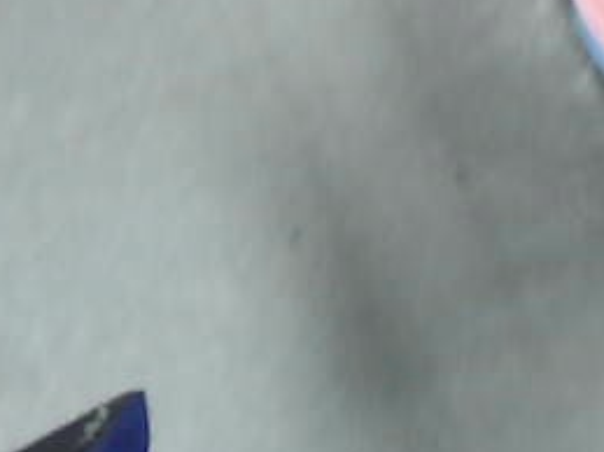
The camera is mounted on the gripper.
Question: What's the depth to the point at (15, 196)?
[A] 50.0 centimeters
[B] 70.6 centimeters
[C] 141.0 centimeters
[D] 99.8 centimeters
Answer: [A]

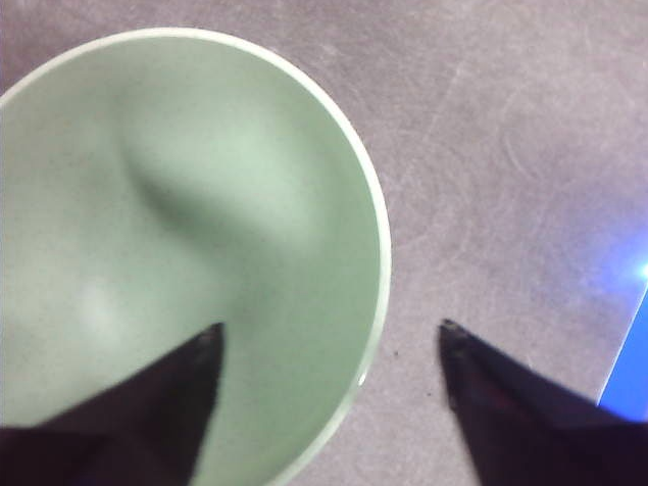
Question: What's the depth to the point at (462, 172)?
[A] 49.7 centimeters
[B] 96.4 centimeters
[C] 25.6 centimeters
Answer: [C]

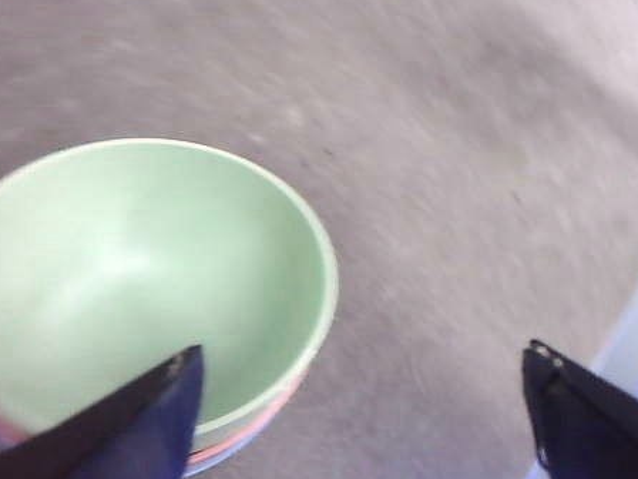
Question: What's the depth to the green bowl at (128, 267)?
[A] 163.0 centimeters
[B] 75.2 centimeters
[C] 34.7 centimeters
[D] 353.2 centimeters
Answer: [C]

